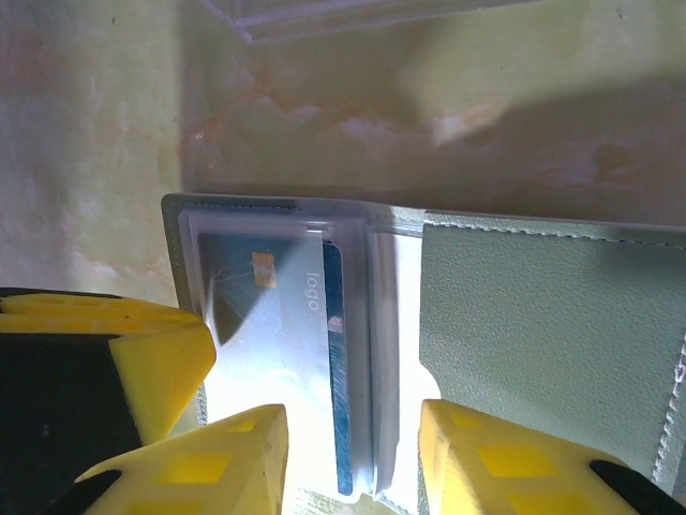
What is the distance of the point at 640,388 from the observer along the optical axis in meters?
0.091

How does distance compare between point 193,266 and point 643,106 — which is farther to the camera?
point 193,266

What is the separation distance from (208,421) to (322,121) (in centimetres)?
12.4

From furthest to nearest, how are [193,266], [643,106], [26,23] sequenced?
[26,23] → [193,266] → [643,106]

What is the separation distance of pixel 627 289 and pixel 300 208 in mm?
86

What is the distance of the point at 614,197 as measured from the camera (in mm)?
90

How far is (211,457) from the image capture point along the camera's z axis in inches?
2.75

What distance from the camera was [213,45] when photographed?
0.132 metres

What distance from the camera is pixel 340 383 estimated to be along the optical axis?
4.93 inches

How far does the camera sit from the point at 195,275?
0.148m

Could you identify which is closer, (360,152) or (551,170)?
(551,170)

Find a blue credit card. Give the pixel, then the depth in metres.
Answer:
(341,366), 0.123 metres

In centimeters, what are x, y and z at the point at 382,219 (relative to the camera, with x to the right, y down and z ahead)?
(1.0, -1.1, 11.5)

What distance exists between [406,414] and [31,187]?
0.217 meters

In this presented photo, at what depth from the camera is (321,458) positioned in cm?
13.9

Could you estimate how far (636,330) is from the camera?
0.088m

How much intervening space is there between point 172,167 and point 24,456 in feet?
0.329

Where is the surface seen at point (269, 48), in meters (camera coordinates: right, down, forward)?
(-0.022, -0.061, 0.122)
